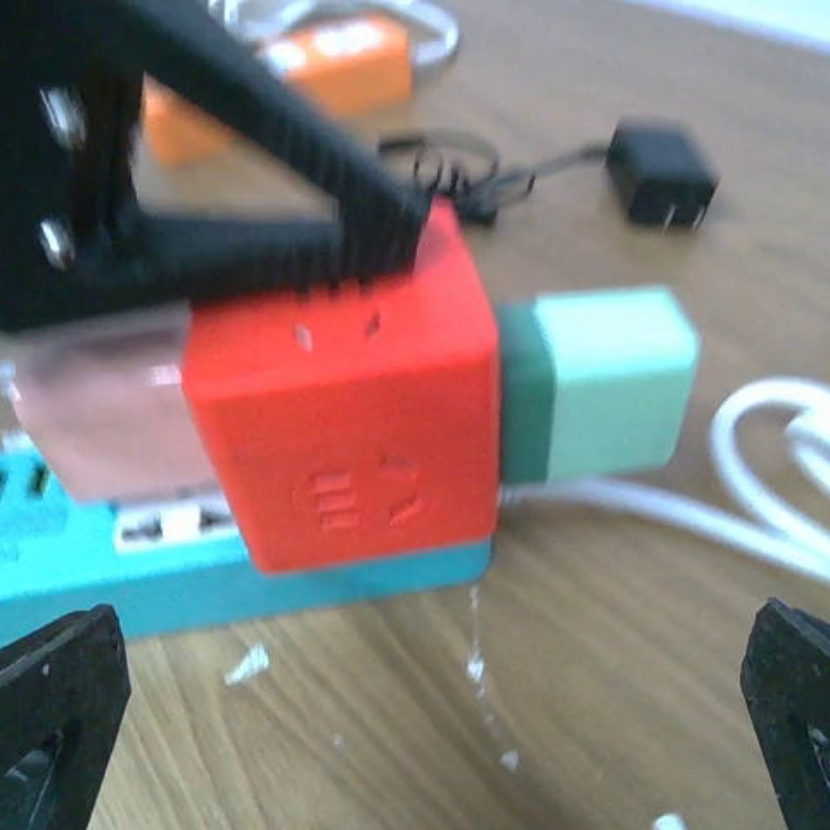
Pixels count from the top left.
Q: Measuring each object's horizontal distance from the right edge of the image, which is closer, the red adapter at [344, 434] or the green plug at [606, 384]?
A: the green plug
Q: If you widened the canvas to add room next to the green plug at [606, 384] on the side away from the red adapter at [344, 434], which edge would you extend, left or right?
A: right
